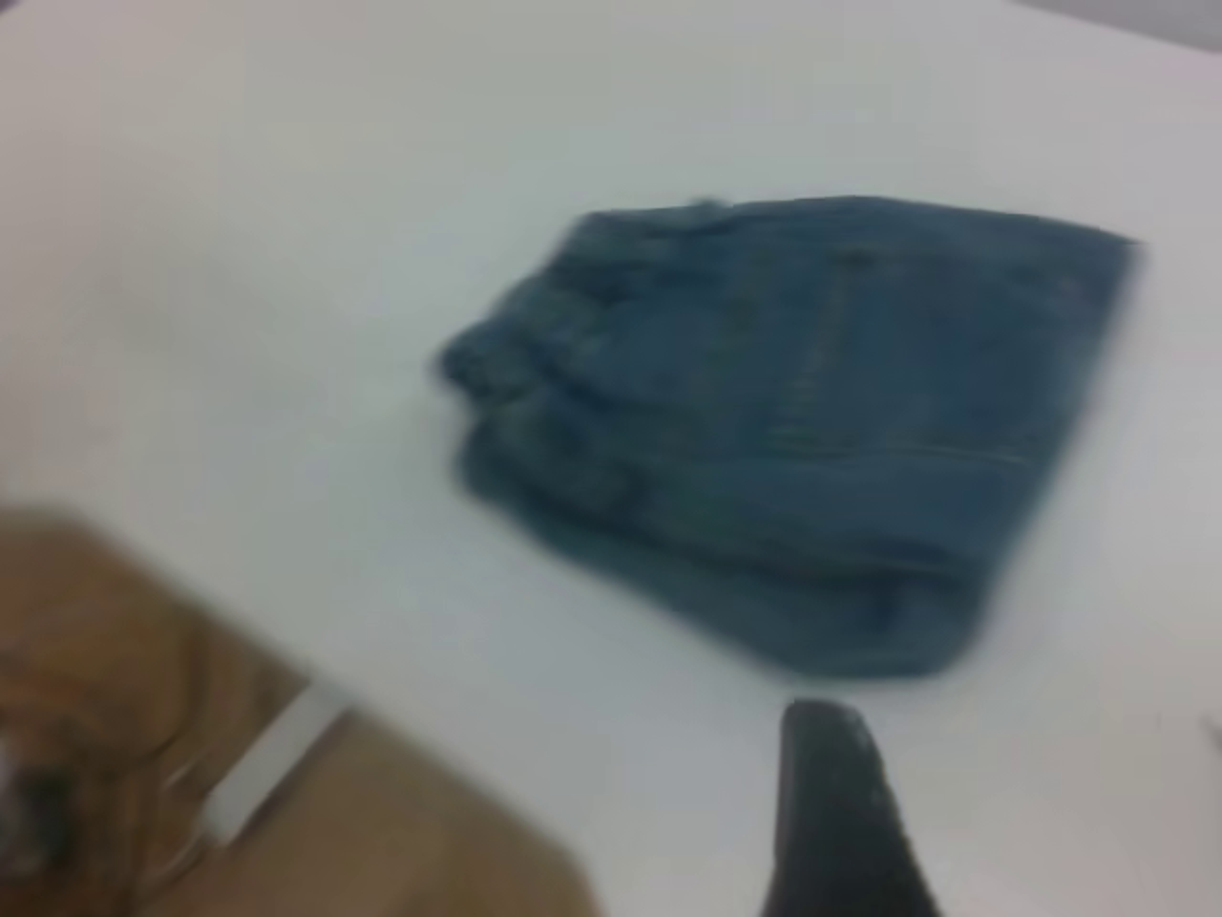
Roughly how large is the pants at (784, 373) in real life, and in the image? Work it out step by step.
True span ~ 25.6 cm
Edge pixels: (547, 263), (1042, 494)
Span in pixels = sqrt((1042 - 547)**2 + (494 - 263)**2) = 546 px
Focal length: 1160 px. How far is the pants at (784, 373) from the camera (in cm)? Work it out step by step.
Depth = focal length * true span / span in pixels = 1160 * 25.6 / 546 = 54.4 cm
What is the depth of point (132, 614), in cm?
51.5
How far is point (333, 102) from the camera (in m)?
0.71
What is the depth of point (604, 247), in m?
0.58
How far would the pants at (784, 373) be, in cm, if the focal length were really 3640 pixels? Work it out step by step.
Depth = focal length * true span / span in pixels = 3640 * 25.6 / 546 = 170.7 cm
